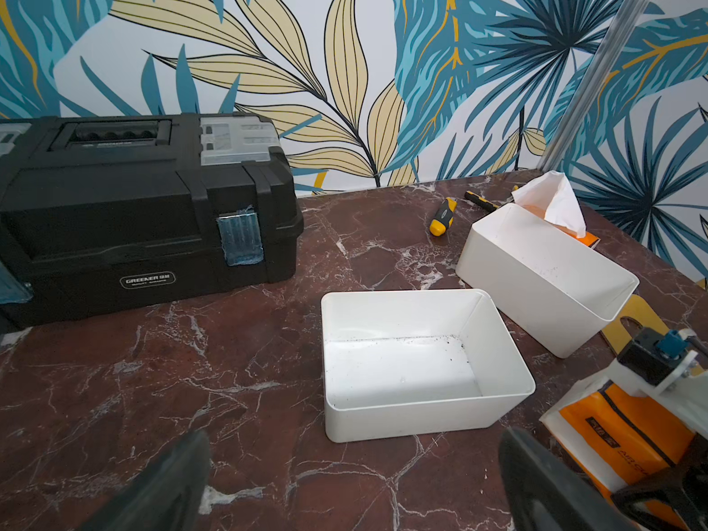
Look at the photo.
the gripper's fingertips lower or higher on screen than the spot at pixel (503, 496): higher
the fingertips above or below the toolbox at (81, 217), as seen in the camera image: below
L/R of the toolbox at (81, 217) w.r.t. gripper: left
